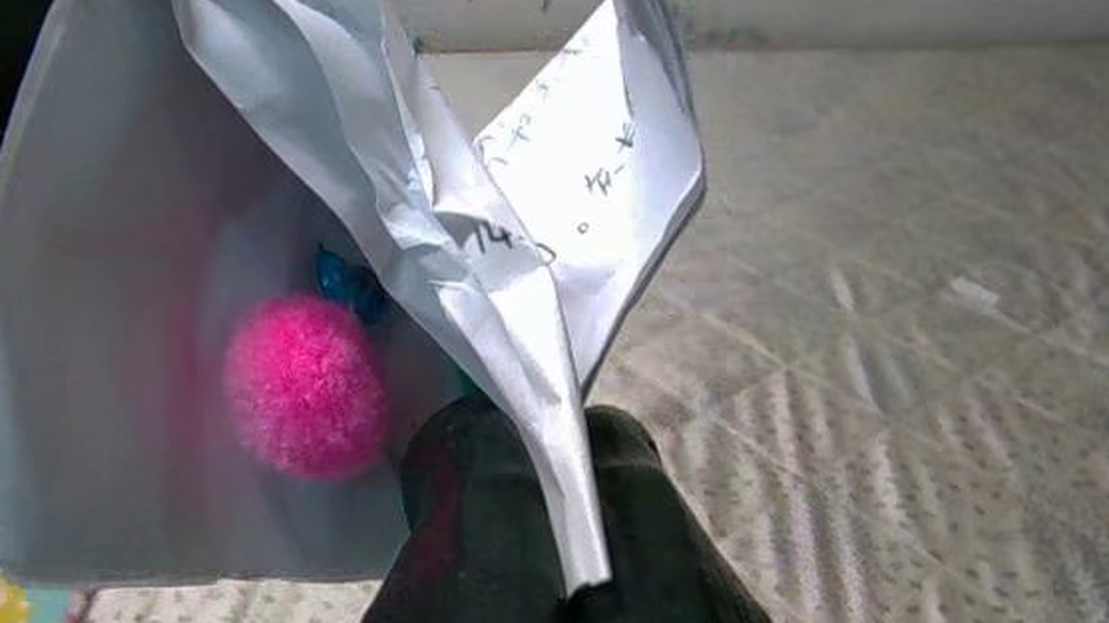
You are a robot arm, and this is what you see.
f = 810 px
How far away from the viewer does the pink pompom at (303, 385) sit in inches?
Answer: The camera is separated from the pink pompom at (303, 385) by 4.0 in.
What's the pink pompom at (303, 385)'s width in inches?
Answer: From the image, the width of the pink pompom at (303, 385) is estimated at 0.8 in.
